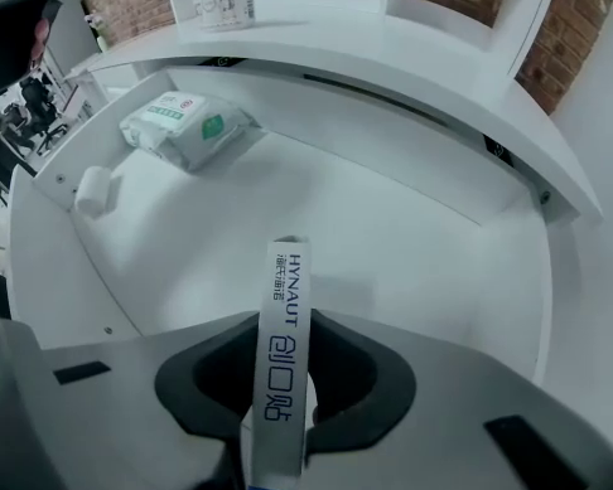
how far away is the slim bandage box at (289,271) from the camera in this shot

Its depth is about 9.9 centimetres.

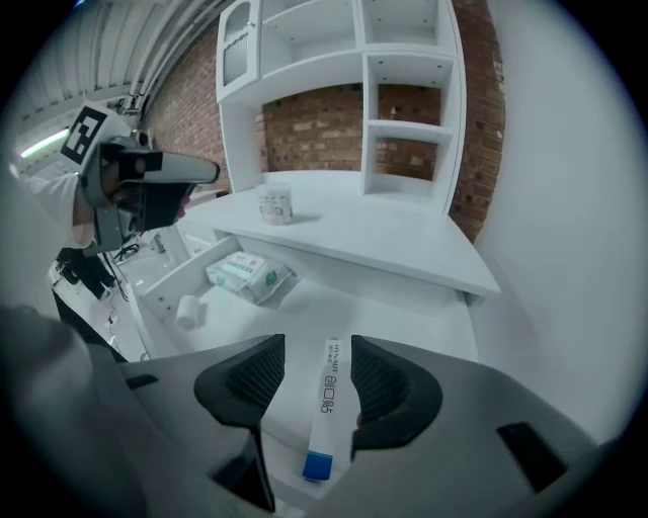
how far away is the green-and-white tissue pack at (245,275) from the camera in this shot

Its depth is about 30.5 centimetres.

